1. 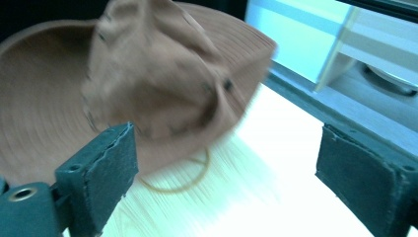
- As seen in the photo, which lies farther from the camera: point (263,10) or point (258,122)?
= point (263,10)
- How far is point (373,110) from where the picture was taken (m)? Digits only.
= 1.52
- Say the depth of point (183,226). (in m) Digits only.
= 0.36
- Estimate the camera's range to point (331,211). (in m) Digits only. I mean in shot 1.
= 0.39
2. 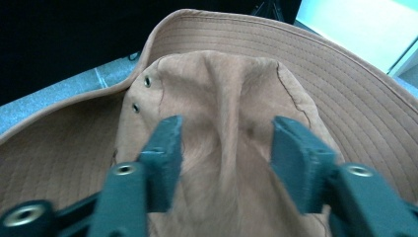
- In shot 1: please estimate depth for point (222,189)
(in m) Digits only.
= 0.41
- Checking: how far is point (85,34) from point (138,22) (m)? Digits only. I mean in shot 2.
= 0.29
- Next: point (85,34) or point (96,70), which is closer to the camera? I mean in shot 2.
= point (85,34)
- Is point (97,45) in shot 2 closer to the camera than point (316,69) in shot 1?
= yes
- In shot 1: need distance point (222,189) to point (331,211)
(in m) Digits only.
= 0.20
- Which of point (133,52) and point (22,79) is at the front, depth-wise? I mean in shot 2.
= point (22,79)
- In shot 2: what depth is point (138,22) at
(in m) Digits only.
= 1.20
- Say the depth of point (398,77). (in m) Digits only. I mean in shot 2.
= 1.37
